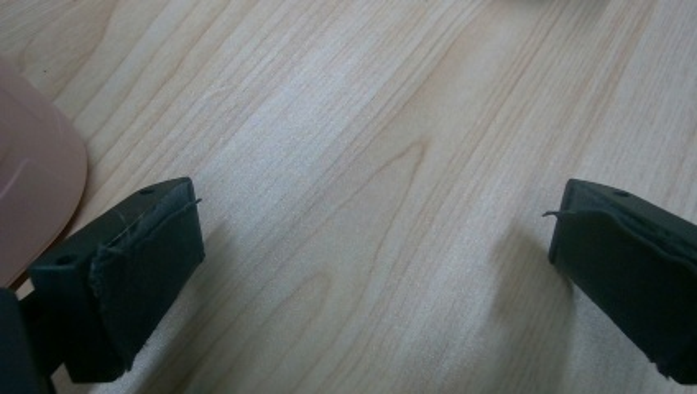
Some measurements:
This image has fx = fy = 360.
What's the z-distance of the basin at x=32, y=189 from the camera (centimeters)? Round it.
Around 9 cm.
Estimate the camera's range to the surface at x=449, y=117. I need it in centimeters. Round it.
Around 11 cm.
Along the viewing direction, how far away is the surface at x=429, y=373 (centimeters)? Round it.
Around 9 cm.
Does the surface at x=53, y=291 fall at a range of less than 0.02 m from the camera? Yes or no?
No.
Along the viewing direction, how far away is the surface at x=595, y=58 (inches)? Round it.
Around 5 in.
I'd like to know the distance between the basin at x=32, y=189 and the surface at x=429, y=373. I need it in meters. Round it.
Around 0.11 m.
